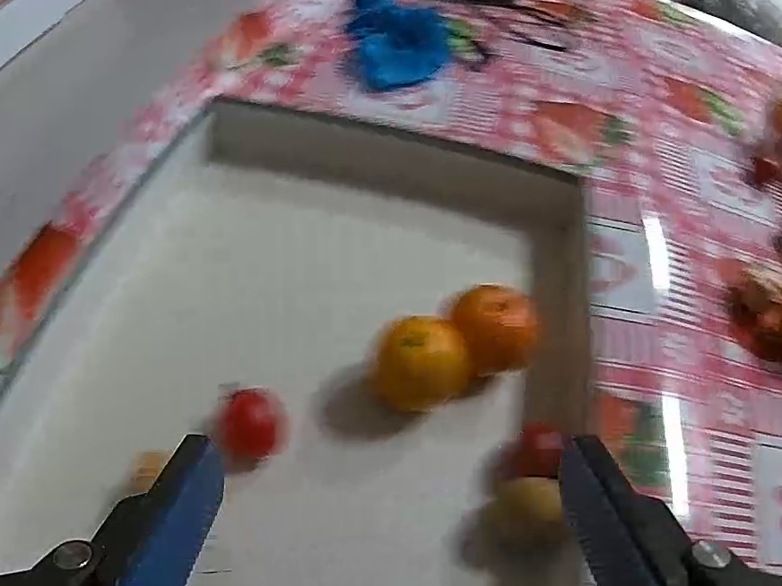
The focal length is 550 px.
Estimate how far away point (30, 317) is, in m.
0.199
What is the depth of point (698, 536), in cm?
18.2
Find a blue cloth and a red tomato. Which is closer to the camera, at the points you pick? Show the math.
Blue cloth: at (401, 47), depth ≈ 37.6 cm
Red tomato: at (251, 423), depth ≈ 17.7 cm
Comparison: 17.7 < 37.6
Closer: red tomato
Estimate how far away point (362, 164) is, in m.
0.282
